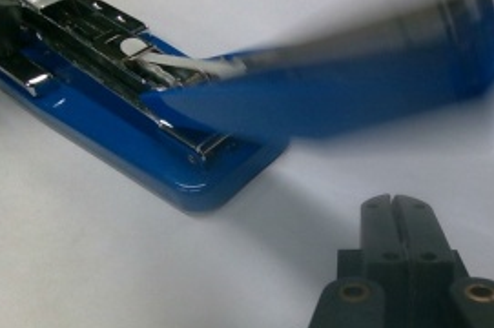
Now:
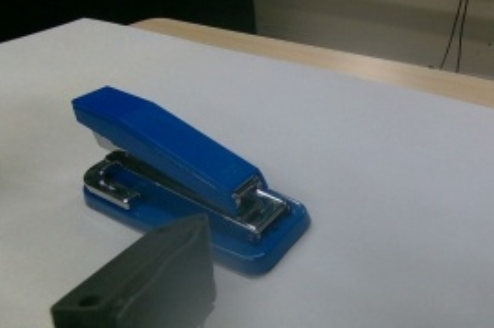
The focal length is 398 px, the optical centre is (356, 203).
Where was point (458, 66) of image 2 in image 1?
out of view
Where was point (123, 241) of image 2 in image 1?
[31, 141]
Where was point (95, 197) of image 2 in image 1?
out of view
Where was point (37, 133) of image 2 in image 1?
out of view
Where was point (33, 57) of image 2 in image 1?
out of view
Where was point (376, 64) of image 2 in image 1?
out of view
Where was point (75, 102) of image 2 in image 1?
out of view
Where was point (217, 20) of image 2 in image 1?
out of view
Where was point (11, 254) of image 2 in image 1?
out of view
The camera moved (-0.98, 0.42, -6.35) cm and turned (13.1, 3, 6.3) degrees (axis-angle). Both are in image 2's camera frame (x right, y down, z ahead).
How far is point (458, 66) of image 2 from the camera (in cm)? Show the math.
In image 1: out of view, so can't triangulate
Depth by eye ≈ 138.2 cm
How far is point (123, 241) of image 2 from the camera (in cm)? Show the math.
In image 1: (31, 141)
Lens distortion: small
Corrected for the turn = (31, 141) rotated by (-13.1, -3, -6.3) degrees = (-6, 271)
Disparity in x = -6 − 123 = -129 px
Pixels from centre = -6 − 356 = -362 px
Depth = (focal length × move right − pixels from centre × move ahead) ÷ disparity = (398 × (-0.98) − (-362) × (-6.35)) ÷ (-129) = (-390.04 − 2298.7) ÷ (-129) = -2688.74 ÷ (-129) = 20.8 cm
